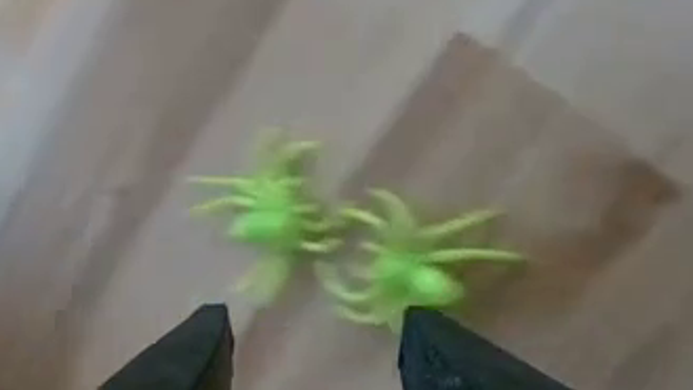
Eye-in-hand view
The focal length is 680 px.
The spot at pixel x=57, y=380 — depth?

0.166 m

Estimate the distance from the camera to the spot at pixel x=100, y=207.

0.156 m

Would you say the spot at pixel x=140, y=100 lies more than 0.3 m from where the camera is?

Nope

Find the real distance, not the image one, between the spot at pixel x=57, y=380 and the spot at pixel x=255, y=110.

0.090 m

